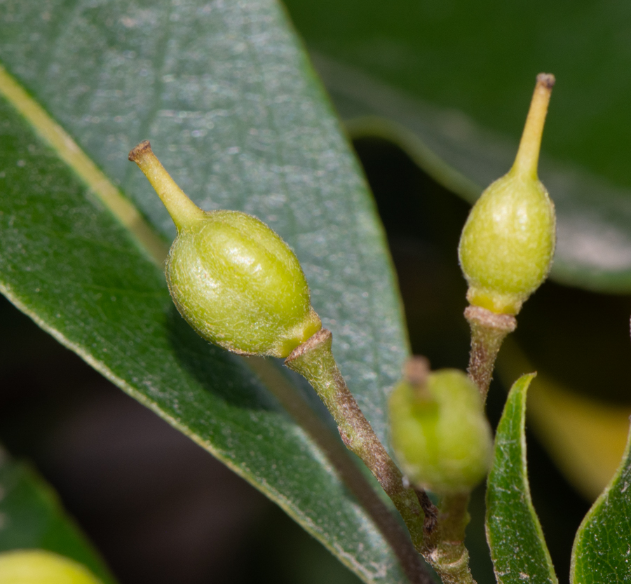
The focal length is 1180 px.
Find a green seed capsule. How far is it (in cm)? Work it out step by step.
Location: (512, 225)
Edges: (493, 311), (546, 76)
Apparent span = sqrt((546 - 493)**2 + (311 - 76)**2) = 241 px
True span ~ 1.4 cm
Depth = focal length * true span / apparent span = 1180 * 1.4 / 241 = 6.9 cm
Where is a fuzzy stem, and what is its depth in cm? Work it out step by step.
Location: (356, 428)
Edges: (303, 343), (423, 547)
Apparent span = sqrt((423 - 303)**2 + (547 - 343)**2) = 237 px
True span ~ 1.4 cm
Depth = focal length * true span / apparent span = 1180 * 1.4 / 237 = 7.0 cm
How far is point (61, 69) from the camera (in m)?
0.09
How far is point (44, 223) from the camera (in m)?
0.09
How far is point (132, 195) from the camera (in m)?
0.09
